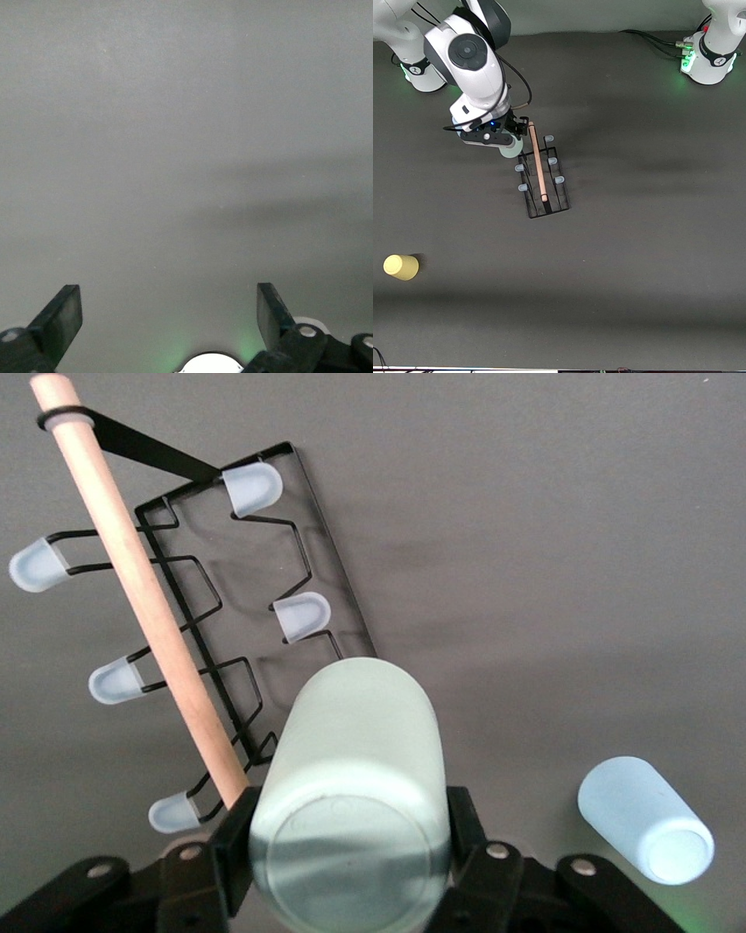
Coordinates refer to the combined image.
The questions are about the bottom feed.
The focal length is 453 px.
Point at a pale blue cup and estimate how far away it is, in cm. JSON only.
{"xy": [643, 819], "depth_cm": 33.2}
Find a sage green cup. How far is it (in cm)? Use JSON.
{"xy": [351, 806], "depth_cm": 11.7}
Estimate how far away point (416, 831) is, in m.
0.118
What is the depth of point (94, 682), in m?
0.213
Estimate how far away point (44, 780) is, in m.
0.392
